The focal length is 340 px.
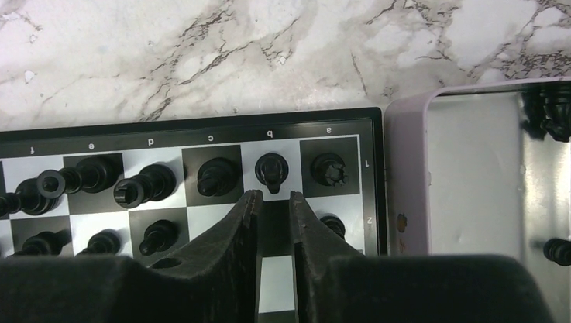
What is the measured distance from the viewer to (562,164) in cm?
20.3

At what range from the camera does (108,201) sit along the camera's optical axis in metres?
0.180

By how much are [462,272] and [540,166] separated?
0.719 feet

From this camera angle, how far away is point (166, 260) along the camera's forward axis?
3.04 inches

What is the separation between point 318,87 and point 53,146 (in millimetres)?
148

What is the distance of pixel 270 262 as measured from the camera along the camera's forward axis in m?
0.187

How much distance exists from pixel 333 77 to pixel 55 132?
0.155m

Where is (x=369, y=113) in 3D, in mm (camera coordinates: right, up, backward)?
(45, 26, -182)

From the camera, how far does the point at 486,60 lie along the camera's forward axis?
0.649ft

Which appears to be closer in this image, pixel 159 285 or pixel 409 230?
pixel 159 285

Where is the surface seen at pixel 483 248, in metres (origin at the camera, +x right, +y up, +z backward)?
(0.122, -0.054, -0.206)

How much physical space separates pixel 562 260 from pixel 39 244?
11.67 inches

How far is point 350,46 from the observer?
0.195m

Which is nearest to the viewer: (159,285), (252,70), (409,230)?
(159,285)

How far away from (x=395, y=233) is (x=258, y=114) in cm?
10.3

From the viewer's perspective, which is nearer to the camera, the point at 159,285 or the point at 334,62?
the point at 159,285

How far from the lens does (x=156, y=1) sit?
0.620ft

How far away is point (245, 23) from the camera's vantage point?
7.54 inches

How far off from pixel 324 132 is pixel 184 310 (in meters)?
0.140

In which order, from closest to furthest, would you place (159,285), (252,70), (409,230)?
(159,285), (409,230), (252,70)

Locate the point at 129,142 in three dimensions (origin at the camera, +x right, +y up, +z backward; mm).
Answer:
(-83, 10, -178)

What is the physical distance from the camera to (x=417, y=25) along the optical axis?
0.639 feet

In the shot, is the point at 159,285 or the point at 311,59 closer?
the point at 159,285
